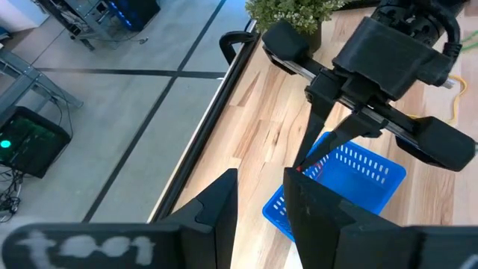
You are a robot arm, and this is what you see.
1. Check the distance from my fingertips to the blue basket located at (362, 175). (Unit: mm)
299 mm
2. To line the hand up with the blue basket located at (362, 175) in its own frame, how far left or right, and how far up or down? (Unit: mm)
right: 168 mm; down: 119 mm
